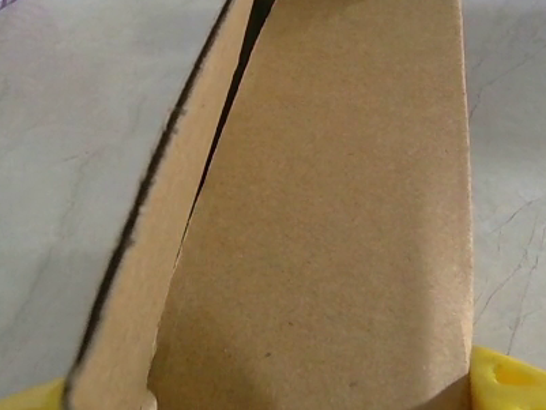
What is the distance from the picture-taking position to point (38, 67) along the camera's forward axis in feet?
1.480

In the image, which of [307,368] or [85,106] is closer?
[307,368]

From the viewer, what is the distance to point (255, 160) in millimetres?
102

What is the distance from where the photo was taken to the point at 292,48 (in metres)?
0.124

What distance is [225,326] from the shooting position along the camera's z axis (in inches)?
3.18

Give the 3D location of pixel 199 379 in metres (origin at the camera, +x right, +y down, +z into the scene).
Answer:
(-0.011, 0.025, 0.079)

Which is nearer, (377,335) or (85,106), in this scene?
(377,335)

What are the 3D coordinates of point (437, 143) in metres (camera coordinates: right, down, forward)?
(0.032, -0.012, 0.102)

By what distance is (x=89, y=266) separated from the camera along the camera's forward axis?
30.5cm

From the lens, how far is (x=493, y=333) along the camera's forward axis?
0.762 feet

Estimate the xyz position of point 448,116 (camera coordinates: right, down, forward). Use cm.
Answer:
(3.6, -1.8, 10.7)

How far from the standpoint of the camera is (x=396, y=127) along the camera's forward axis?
10.5cm

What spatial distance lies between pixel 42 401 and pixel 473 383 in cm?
5.9

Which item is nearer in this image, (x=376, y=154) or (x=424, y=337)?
(x=424, y=337)

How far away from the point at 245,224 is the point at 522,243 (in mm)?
207

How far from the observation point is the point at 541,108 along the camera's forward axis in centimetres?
30.6

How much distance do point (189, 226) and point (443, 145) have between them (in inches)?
1.99

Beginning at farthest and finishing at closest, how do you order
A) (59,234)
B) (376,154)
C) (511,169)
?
(59,234) > (511,169) > (376,154)

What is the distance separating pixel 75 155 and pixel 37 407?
31.9cm

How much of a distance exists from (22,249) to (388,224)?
0.288m

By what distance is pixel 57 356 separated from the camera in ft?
0.896

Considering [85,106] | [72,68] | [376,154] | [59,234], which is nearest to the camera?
[376,154]
